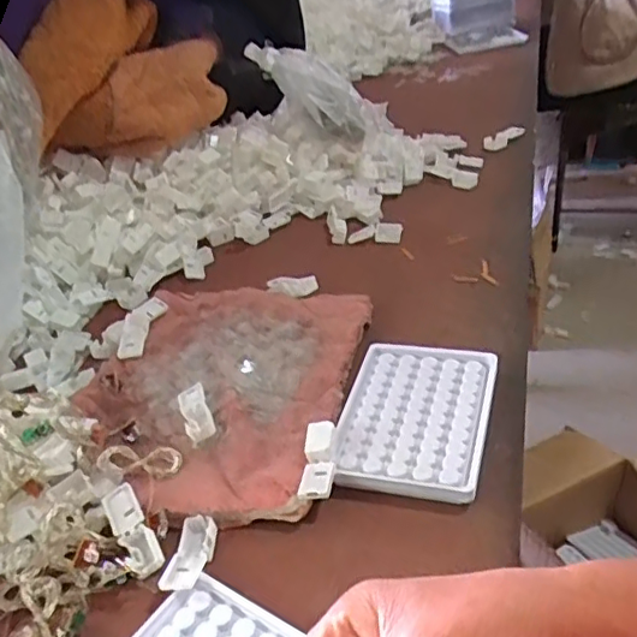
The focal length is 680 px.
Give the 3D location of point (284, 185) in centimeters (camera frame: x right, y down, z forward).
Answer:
(-3.9, -15.1, 77.4)

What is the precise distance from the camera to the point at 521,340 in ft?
1.726

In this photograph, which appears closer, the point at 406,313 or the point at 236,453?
the point at 236,453

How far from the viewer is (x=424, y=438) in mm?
436

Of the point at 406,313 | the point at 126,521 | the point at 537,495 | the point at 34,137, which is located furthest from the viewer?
the point at 537,495

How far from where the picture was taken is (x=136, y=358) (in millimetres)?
548

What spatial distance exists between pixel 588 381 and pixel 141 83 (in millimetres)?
1126

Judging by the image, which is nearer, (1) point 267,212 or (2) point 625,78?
(1) point 267,212

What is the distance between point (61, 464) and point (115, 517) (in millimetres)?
51

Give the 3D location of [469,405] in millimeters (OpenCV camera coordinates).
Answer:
(101, 58, 454)

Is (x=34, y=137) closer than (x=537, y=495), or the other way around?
(x=34, y=137)

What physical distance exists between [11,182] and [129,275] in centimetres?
17.2

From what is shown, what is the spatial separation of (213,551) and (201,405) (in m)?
0.115

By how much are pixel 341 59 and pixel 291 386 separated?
81.2 centimetres

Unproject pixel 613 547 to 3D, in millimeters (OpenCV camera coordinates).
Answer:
(495, 384, 1139)

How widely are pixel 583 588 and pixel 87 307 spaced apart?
0.519 metres

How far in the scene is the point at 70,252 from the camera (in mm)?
682

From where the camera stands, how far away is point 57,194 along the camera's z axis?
73.1 cm

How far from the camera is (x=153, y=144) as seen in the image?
75.7 centimetres

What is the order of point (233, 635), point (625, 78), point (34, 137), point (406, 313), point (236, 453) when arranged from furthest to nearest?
point (625, 78) > point (34, 137) > point (406, 313) > point (236, 453) > point (233, 635)

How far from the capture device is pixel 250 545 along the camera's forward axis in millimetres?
403

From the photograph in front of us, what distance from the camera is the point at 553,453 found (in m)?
1.122

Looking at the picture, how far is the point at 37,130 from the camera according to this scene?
66.3 centimetres
